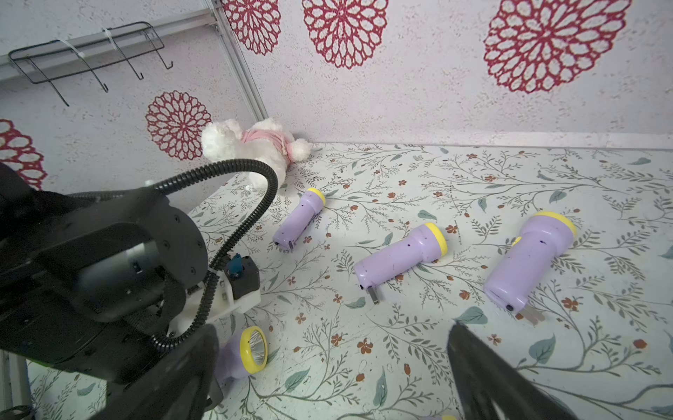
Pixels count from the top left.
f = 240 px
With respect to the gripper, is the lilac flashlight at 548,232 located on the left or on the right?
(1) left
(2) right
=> (2) right
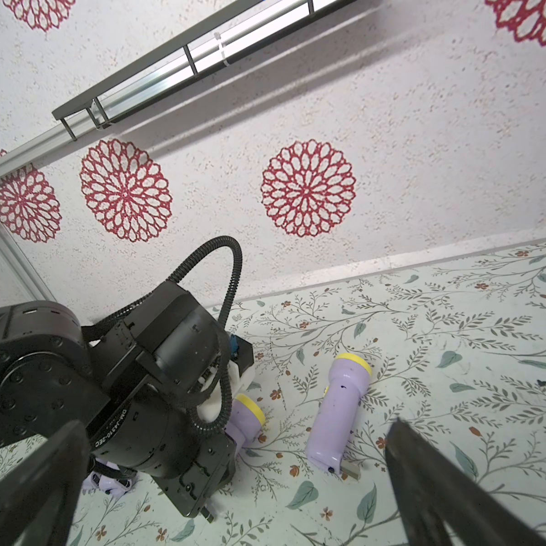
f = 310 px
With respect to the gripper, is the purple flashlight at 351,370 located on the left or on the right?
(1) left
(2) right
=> (2) right
